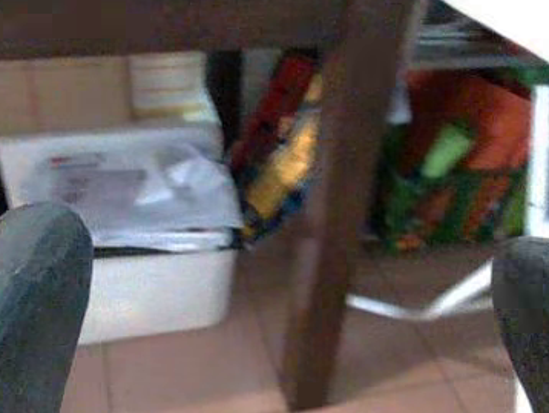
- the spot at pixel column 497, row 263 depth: 10 cm
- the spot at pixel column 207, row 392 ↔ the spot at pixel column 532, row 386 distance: 96 cm
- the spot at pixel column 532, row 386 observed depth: 9 cm
